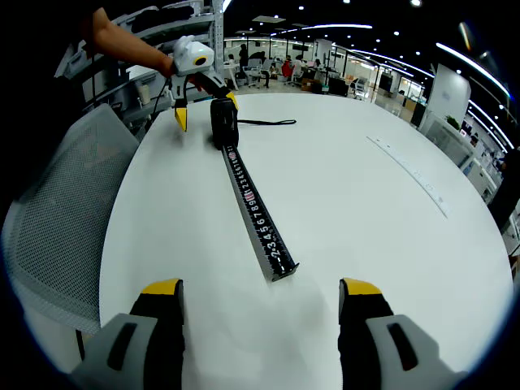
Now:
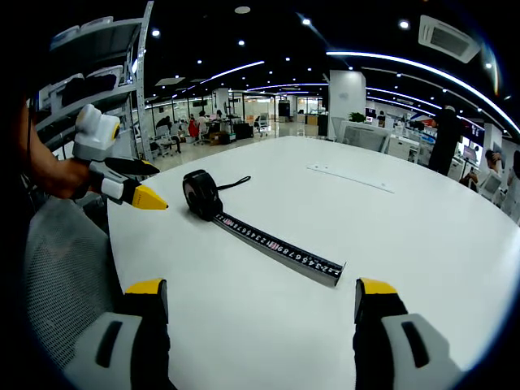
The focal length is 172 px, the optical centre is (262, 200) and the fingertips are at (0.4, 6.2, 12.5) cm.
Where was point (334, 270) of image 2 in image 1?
[283, 263]
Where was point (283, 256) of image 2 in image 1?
[247, 212]
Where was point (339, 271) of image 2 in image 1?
[288, 268]
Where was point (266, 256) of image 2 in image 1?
[237, 204]
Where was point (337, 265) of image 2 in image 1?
[291, 259]
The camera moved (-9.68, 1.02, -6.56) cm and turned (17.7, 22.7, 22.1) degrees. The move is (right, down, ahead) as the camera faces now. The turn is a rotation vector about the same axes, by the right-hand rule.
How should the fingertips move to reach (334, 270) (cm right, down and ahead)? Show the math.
Same point in image 1: (283, 263)
Lens distortion: too large to triangulate
Depth: about 18.9 cm
Right of the camera: about 9.1 cm
Down from the camera: about 8.7 cm
From the fingertips = (right, down, depth) - fingertips = (9.1, 8.7, 18.9) - (0.4, 6.2, 12.5) = (8.7, 2.5, 6.4) cm
Between the fingers? no
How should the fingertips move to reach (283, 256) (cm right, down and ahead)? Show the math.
Same point in image 1: (247, 212)
Lens distortion: small
Corrected for the turn = (247, 212) rotated by (-17.7, -22.7, -22.1) degrees = (187, 294)
Disparity in x = 187 - 283 = -96 px
Pixels from centre = 187 - 262 = -75 px
Depth = (focal length * move right - pixels from centre * move ahead) / disparity = (172 * (-9.68) - (-75) * (-6.56)) / (-96) = (-1664.96 - 492) / (-96) = -2156.96 / (-96) = 22.5 cm
Right of the camera: about 2.9 cm
Down from the camera: about 7.5 cm
From the fingertips = (right, down, depth) - fingertips = (2.9, 7.5, 22.5) - (0.4, 6.2, 12.5) = (2.5, 1.3, 10.0) cm
Between the fingers? no
